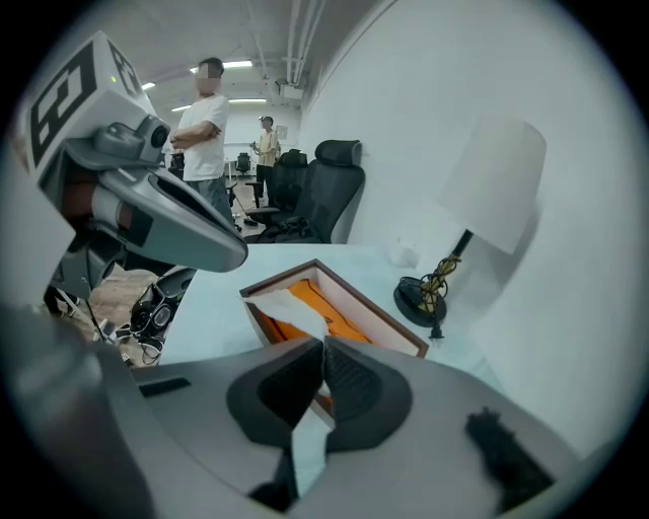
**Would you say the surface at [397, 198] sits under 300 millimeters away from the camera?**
No

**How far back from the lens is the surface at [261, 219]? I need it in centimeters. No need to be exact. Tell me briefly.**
The estimated depth of the surface at [261, 219] from the camera is 107 centimeters.

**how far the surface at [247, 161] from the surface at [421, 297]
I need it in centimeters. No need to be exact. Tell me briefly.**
Going straight from the surface at [247, 161] to the surface at [421, 297] covers 562 centimeters.

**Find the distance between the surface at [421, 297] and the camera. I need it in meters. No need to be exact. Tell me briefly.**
The camera is separated from the surface at [421, 297] by 0.28 meters.

